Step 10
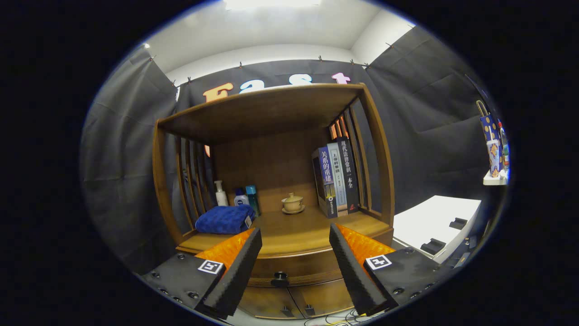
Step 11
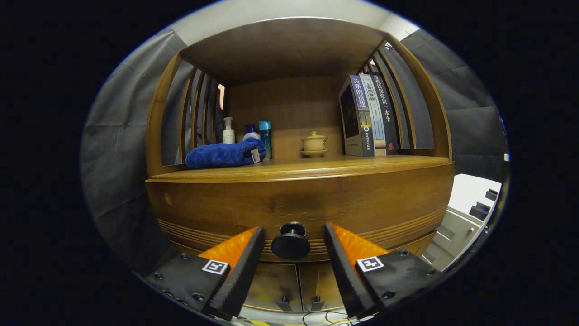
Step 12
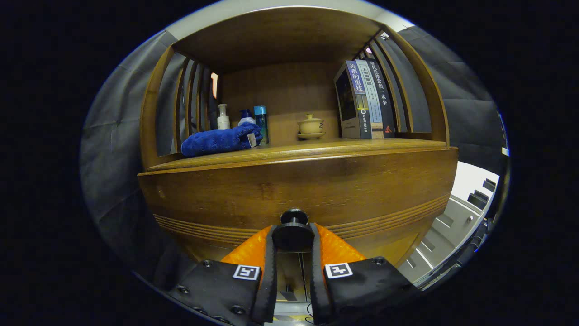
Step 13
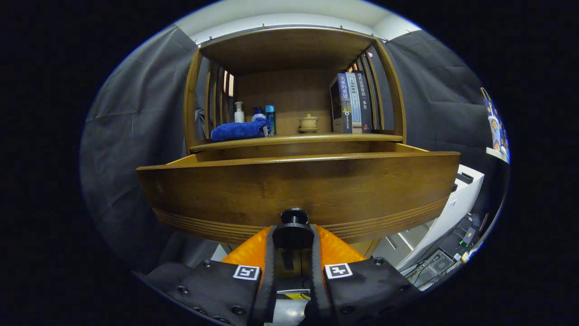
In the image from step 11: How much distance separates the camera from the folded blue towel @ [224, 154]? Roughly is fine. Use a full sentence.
The camera sees the folded blue towel @ [224, 154] at a depth of 29 cm.
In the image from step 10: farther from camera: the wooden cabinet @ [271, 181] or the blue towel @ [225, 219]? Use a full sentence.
Of the wooden cabinet @ [271, 181] and the blue towel @ [225, 219], the one farther from the camera is the wooden cabinet.
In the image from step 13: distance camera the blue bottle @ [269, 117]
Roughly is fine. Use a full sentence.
The estimated depth of the blue bottle @ [269, 117] from the camera is 60 cm.
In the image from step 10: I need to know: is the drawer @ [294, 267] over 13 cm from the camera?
yes
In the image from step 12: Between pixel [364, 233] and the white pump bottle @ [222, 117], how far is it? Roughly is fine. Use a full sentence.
Measured in 3D, the distance from the white pump bottle @ [222, 117] to pixel [364, 233] is 56 cm.
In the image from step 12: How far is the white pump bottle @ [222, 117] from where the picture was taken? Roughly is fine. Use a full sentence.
The camera sees the white pump bottle @ [222, 117] at a depth of 47 cm.
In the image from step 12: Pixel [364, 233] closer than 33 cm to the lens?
yes
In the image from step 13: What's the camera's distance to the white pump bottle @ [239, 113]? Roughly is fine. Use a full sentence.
The z-distance from the camera to the white pump bottle @ [239, 113] is 60 cm.
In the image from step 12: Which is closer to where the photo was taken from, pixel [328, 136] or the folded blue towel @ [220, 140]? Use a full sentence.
Of pixel [328, 136] and the folded blue towel @ [220, 140], nearest the camera position is the folded blue towel @ [220, 140].
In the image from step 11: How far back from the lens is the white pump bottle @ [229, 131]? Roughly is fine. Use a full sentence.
The depth of the white pump bottle @ [229, 131] is 50 cm.
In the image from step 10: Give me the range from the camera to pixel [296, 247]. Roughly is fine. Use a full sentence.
The z-distance from the camera to pixel [296, 247] is 29 cm.
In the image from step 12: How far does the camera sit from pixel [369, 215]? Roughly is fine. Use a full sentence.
Measured from the camera, pixel [369, 215] is 16 cm away.
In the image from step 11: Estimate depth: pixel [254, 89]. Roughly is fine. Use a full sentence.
The estimated depth of pixel [254, 89] from the camera is 53 cm.
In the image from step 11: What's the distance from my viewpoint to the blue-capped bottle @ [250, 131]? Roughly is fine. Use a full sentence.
The depth at the blue-capped bottle @ [250, 131] is 50 cm.
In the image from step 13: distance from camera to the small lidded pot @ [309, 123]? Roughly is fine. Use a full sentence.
Looking through the camera, the small lidded pot @ [309, 123] is about 57 cm away.
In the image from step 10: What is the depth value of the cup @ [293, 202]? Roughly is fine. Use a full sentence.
The cup @ [293, 202] appears at a camera distance of 55 cm.
